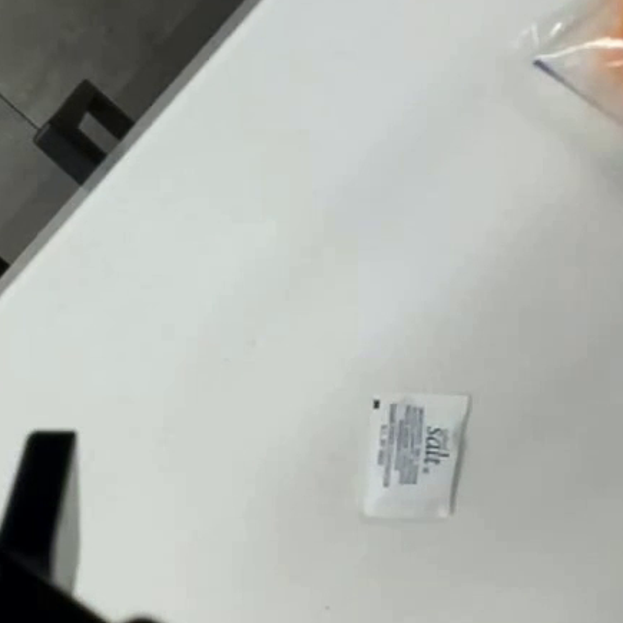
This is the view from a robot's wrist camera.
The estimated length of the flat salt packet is 3.6 cm.
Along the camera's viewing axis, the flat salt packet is 29.1 cm out.
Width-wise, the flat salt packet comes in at 2.6 cm.
